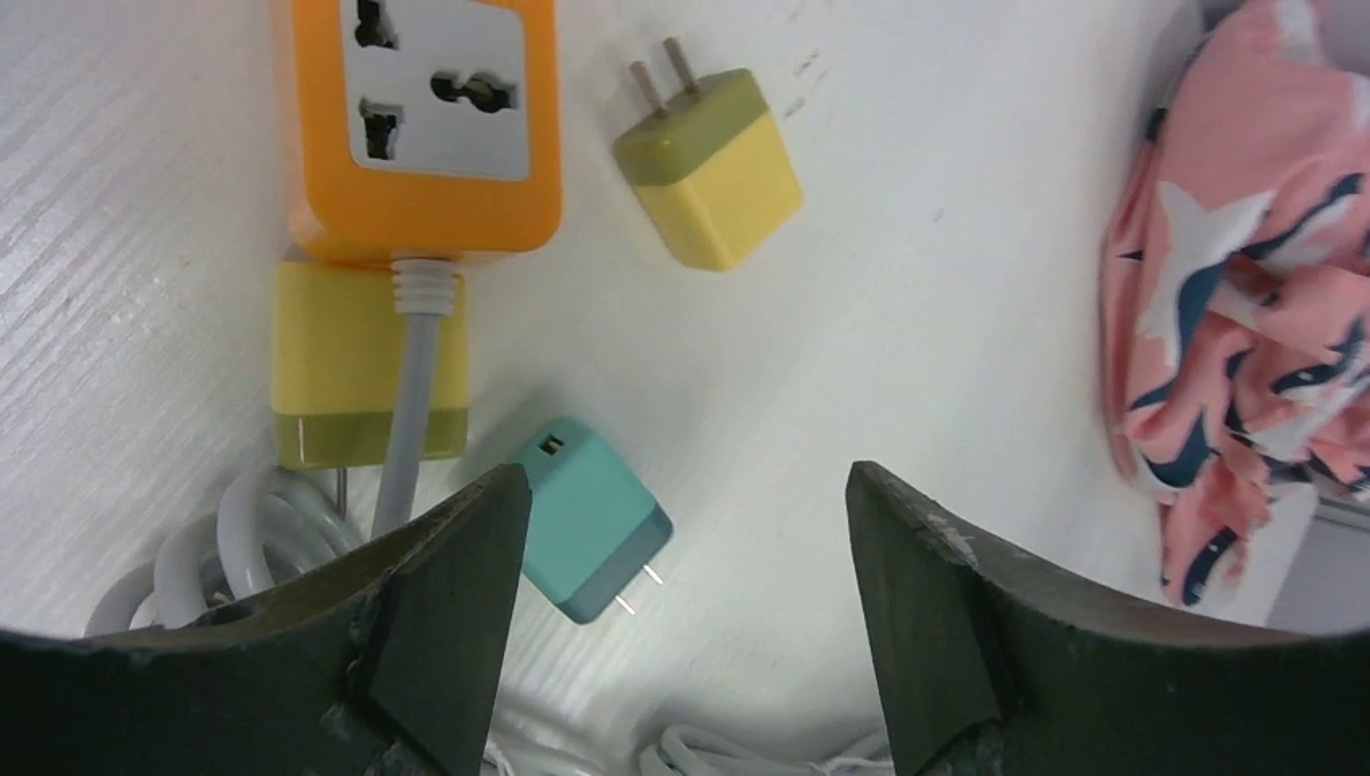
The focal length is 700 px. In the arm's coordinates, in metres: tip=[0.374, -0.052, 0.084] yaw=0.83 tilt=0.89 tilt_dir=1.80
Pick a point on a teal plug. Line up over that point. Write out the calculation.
Teal plug: at (601, 529)
Where the gripper would land: (578, 429)
Error right in the image: about 0.002 m
Error up in the image: about -0.028 m
Image right, in the arm's axes = (cos(yaw), sin(yaw)) = (cos(0.83), sin(0.83)) = (0.675, 0.738)
Image up, in the arm's axes = (-sin(yaw), cos(yaw)) = (-0.738, 0.675)
Move = error right * image right + error up * image up = 0.002 * (0.675, 0.738) + (-0.028) * (-0.738, 0.675) = (0.022, -0.017) m
New position = tip + move = (0.374, -0.052) + (0.022, -0.017) = (0.396, -0.069) m
Length of the move = sqrt(0.022^2 + (-0.017)^2) = 0.028 m
Lined up before the move (within 0.02 m)? 0.028 >= 0.02, so no
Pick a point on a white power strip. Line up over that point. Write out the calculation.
White power strip: at (430, 49)
Where the gripper would land: (578, 429)
Error right in the image: about -0.041 m
Error up in the image: about 0.085 m
Image right, in the arm's axes = (cos(yaw), sin(yaw)) = (cos(0.83), sin(0.83)) = (0.675, 0.738)
Image up, in the arm's axes = (-sin(yaw), cos(yaw)) = (-0.738, 0.675)
Move = error right * image right + error up * image up = -0.041 * (0.675, 0.738) + 0.085 * (-0.738, 0.675) = (-0.090, 0.027) m
New position = tip + move = (0.374, -0.052) + (-0.090, 0.027) = (0.284, -0.025) m
Length of the move = sqrt((-0.090)^2 + 0.027^2) = 0.094 m
Lined up before the move (within 0.02 m)? 0.094 >= 0.02, so no
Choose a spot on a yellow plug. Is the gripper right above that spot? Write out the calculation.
Yellow plug: at (706, 168)
Where the gripper would land: (578, 429)
Error right in the image: about 0.036 m
Error up in the image: about 0.070 m
Image right, in the arm's axes = (cos(yaw), sin(yaw)) = (cos(0.83), sin(0.83)) = (0.675, 0.738)
Image up, in the arm's axes = (-sin(yaw), cos(yaw)) = (-0.738, 0.675)
Move = error right * image right + error up * image up = 0.036 * (0.675, 0.738) + 0.070 * (-0.738, 0.675) = (-0.027, 0.074) m
New position = tip + move = (0.374, -0.052) + (-0.027, 0.074) = (0.347, 0.022) m
Length of the move = sqrt((-0.027)^2 + 0.074^2) = 0.079 m
Lined up (within 0.02 m)? 0.079 >= 0.02, so no
